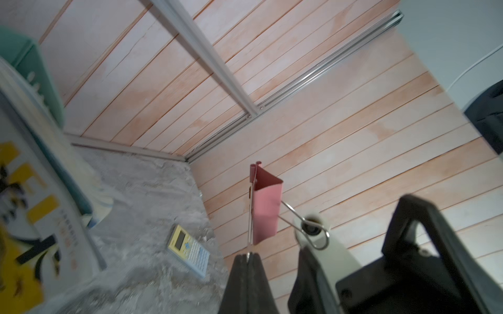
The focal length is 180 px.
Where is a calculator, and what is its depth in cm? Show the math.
Location: (184, 245)
Edge pixels: (181, 261), (198, 242)
Size in the image = √((198 − 181)² + (261 − 242)²) = 25 px
True size ≈ 7.8 cm
Depth = focal length × true size / size in the image = 180 × 7.8 / 25 = 56.2 cm
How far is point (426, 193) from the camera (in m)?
0.558
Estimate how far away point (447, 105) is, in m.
0.558
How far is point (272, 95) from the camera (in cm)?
69.6
